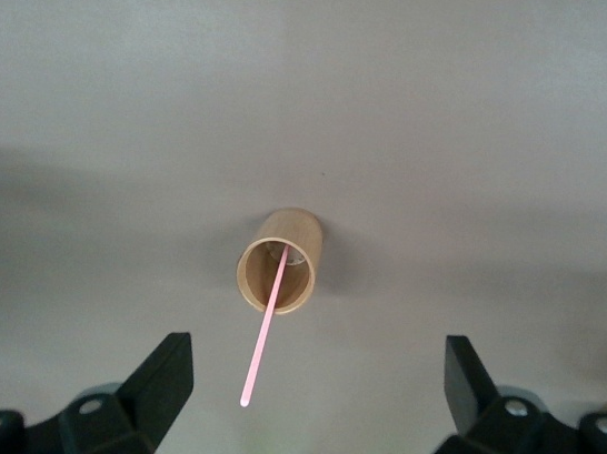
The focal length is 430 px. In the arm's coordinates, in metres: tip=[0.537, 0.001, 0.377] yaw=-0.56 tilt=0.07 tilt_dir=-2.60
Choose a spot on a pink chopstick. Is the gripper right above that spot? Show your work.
Pink chopstick: pixel (246, 395)
Where the gripper would land: (349, 183)
Offset right in the image: about -0.084 m
Offset up in the image: about -0.151 m
Image right, in the arm's axes = (cos(yaw), sin(yaw)) = (cos(-0.56), sin(-0.56)) = (0.847, -0.531)
Image up, in the arm's axes = (-sin(yaw), cos(yaw)) = (0.531, 0.847)
Move = offset right * image right + offset up * image up = -0.084 * (0.847, -0.531) + (-0.151) * (0.531, 0.847) = (-0.151, -0.083) m
New position = tip + move = (0.537, 0.001) + (-0.151, -0.083) = (0.386, -0.082) m
Distance to move = sqrt((-0.151)^2 + (-0.083)^2) = 0.172 m
Lined up (within 0.02 m)? 0.172 >= 0.02, so no
